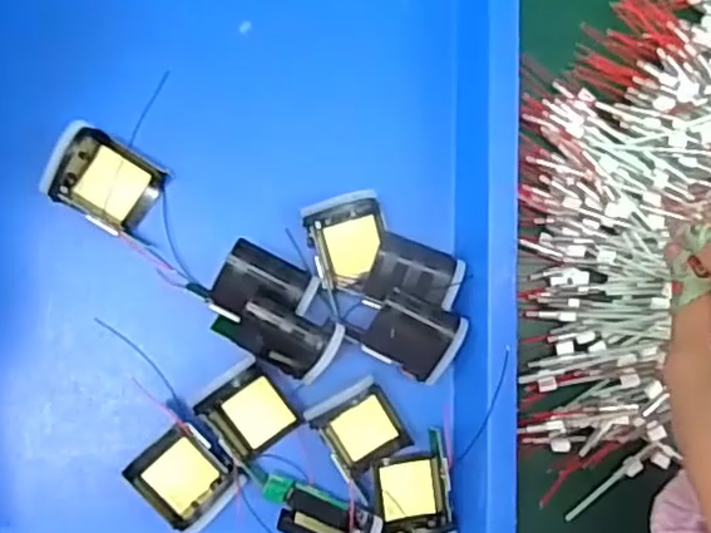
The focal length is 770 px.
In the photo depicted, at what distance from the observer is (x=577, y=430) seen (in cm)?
36.8

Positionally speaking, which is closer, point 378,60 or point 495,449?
point 495,449

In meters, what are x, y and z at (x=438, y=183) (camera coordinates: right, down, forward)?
(0.041, -0.040, 0.377)

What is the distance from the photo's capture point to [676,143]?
366 mm

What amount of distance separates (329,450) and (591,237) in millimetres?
160

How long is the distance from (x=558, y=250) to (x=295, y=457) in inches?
6.34

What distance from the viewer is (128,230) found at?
0.36m

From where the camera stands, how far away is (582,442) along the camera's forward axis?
368 mm

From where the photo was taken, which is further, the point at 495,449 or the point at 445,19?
the point at 445,19

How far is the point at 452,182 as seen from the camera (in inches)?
14.76

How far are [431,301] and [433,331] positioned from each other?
0.01 m

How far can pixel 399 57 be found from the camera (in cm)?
38.1

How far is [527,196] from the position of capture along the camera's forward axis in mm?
373

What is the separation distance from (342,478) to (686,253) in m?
0.18

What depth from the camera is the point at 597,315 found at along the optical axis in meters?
0.37

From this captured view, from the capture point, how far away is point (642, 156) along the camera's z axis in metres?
0.37

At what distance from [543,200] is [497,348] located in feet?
0.26

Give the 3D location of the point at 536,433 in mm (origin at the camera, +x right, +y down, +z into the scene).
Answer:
(88, 81, 364)

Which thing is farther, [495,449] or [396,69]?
[396,69]

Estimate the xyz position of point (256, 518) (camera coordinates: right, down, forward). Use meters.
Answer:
(-0.043, 0.111, 0.340)

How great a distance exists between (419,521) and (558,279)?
0.442 ft
